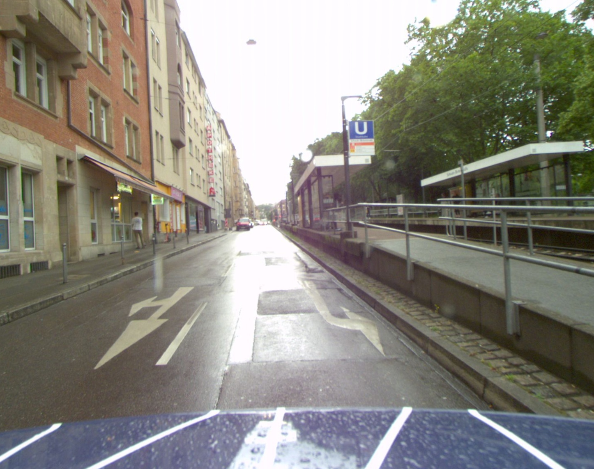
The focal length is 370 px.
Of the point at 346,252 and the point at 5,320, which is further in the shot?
the point at 346,252

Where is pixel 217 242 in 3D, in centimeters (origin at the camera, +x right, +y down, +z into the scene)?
(-575, 55, 2675)

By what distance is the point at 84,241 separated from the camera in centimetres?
1344

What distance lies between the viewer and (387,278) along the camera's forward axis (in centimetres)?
707

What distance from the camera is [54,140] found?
460 inches

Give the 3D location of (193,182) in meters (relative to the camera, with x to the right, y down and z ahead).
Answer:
(-9.44, -4.74, 33.16)

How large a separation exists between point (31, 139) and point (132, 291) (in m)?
5.79

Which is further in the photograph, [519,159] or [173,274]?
[519,159]

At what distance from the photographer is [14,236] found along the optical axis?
976cm

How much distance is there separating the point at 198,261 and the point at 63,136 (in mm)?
6568

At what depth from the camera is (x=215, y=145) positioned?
52.9 meters

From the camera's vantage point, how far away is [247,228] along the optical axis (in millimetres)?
52527

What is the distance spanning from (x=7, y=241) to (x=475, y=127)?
32.3m

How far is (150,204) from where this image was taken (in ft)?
70.1

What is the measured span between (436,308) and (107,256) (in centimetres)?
1413

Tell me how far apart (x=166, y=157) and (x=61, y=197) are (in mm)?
13342

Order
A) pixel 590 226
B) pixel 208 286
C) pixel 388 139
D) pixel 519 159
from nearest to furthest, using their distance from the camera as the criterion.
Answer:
1. pixel 208 286
2. pixel 590 226
3. pixel 519 159
4. pixel 388 139

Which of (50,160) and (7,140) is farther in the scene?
(50,160)

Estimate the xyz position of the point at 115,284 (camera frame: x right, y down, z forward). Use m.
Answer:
(-4.88, 1.34, 9.86)

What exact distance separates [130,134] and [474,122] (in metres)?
28.6

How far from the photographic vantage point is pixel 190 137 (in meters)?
33.1

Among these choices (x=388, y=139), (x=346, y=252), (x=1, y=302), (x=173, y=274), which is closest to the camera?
(x=1, y=302)

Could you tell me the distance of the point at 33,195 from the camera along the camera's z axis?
35.5 ft
